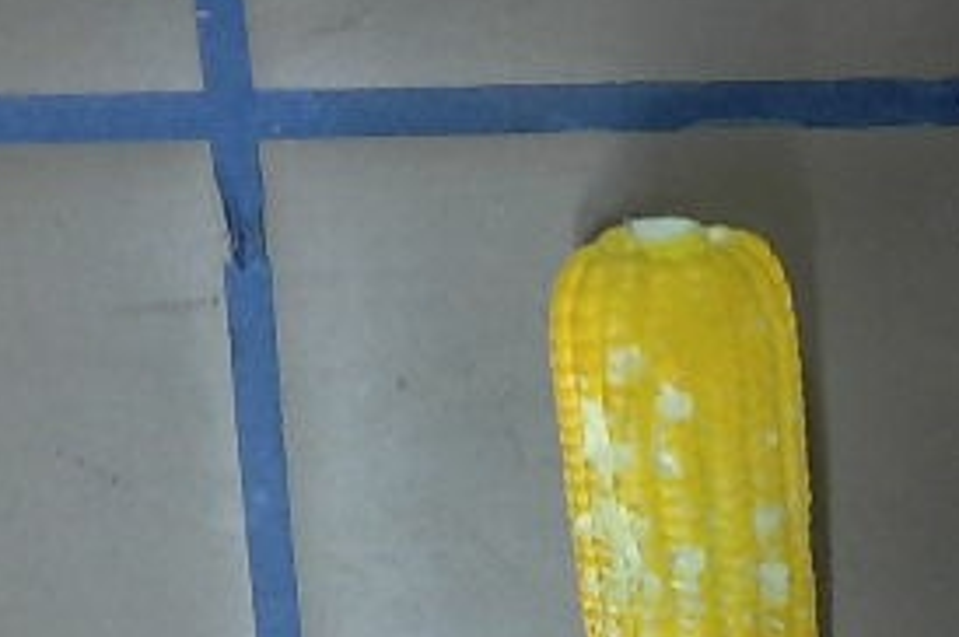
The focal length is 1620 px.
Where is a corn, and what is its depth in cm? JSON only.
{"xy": [673, 316], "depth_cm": 30.7}
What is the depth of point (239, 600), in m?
0.367
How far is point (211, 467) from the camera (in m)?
0.358
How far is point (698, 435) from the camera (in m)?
0.310
